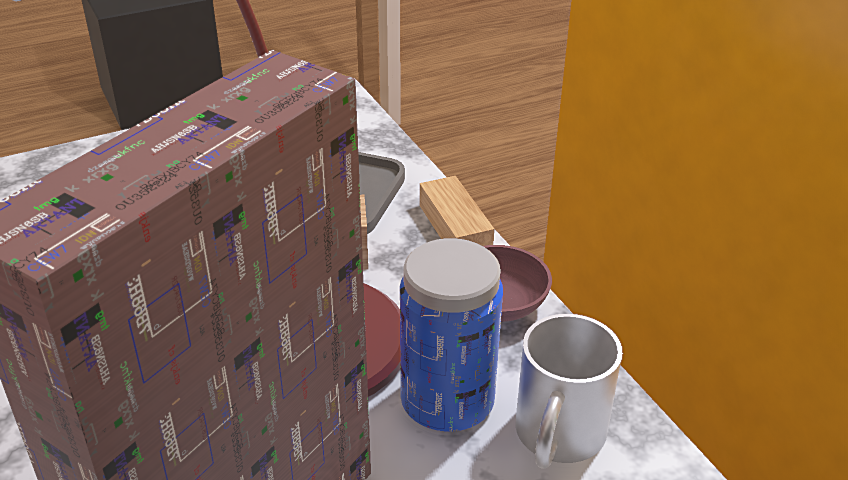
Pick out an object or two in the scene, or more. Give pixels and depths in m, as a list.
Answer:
- mug (566, 398): 0.655 m
- block (454, 211): 0.896 m

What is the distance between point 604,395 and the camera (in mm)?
663

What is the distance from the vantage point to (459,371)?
0.673 m

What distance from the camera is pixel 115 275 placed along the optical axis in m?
0.397

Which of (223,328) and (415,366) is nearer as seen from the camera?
(223,328)

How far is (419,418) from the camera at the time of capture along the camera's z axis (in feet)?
2.338

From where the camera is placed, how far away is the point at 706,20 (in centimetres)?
103.7

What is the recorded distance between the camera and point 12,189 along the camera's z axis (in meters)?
0.965

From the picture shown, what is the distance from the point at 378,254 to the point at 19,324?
50.9cm

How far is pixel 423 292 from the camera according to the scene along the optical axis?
2.103ft

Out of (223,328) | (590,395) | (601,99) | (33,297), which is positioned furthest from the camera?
(601,99)

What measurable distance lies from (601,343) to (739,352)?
511mm

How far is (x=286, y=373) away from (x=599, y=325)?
25.4cm

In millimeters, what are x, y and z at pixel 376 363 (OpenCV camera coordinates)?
(-37, 96, 749)

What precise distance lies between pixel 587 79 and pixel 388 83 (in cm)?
141.2

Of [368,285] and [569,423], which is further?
[368,285]

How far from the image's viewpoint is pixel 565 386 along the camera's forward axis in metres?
0.649

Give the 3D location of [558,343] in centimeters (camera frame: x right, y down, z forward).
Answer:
(10.0, 7.7, 71.3)
